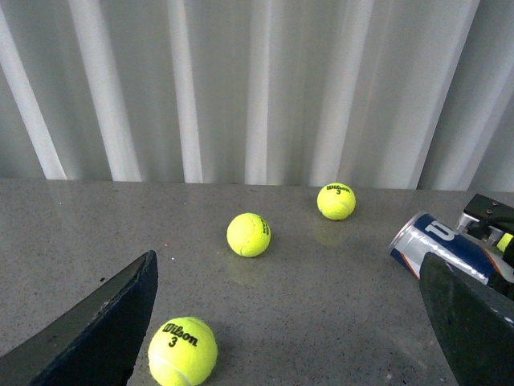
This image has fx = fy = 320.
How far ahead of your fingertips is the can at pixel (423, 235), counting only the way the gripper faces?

Roughly 223 millimeters

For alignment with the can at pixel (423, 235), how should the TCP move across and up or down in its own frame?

186 millimeters right, 154 millimeters down

